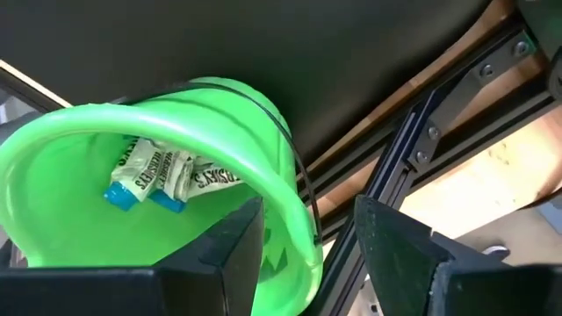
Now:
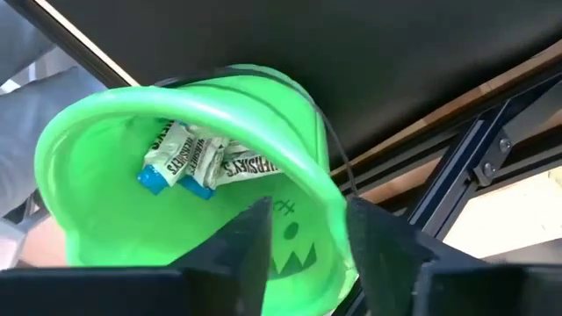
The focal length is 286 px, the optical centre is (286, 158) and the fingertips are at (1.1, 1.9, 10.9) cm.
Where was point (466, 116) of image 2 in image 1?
[401, 111]
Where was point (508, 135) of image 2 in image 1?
[435, 123]
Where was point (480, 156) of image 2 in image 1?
[412, 146]
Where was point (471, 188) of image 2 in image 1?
[409, 177]
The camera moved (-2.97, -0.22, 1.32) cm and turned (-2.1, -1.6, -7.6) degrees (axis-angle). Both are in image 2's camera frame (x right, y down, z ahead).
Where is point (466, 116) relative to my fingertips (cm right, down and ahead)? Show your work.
Match in image 1: (401, 111)
Lens distortion: small
Without the rotation = (401, 111) rotated by (2.1, 1.6, 7.6) degrees = (417, 116)
Parallax in x = 417 - 466 = -49 px
Pixels from centre = 417 - 286 = 131 px
Depth = (focal length × move right - pixels from centre × move ahead) / parallax = (286 × (-2.97) - 131 × 1.32) / (-49) = (-849.42 - 172.92) / (-49) = -1022.34 / (-49) = 20.9 cm
Right of the camera = (x - centre x) × depth / focal length = (466 - 286) × 20.9 / 286 = 13.2 cm
Down from the camera = (y - centre y) × depth / focal length = (116 - 158) × 20.9 / 286 = -3.1 cm
From the fingertips = (right, down, depth) - fingertips = (13.2, -3.1, 20.9) - (1.1, 1.9, 10.9) = (12.1, -5.0, 10.0) cm
Would closing now pinch that exact spot? no
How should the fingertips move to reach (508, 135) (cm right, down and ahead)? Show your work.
Match in image 1: (435, 123)
Lens distortion: small
Without the rotation = (435, 123) rotated by (2.1, 1.6, 7.6) degrees = (450, 133)
Parallax in x = 450 - 508 = -58 px
Pixels from centre = 450 - 286 = 164 px
Depth = (focal length × move right - pixels from centre × move ahead) / parallax = (286 × (-2.97) - 164 × 1.32) / (-58) = (-849.42 - 216.48) / (-58) = -1065.9 / (-58) = 18.4 cm
Right of the camera ≈ 14.5 cm
Down from the camera ≈ -1.5 cm
From the fingertips = (right, down, depth) - fingertips = (14.5, -1.5, 18.4) - (1.1, 1.9, 10.9) = (13.4, -3.4, 7.5) cm
Would closing now pinch that exact spot? no
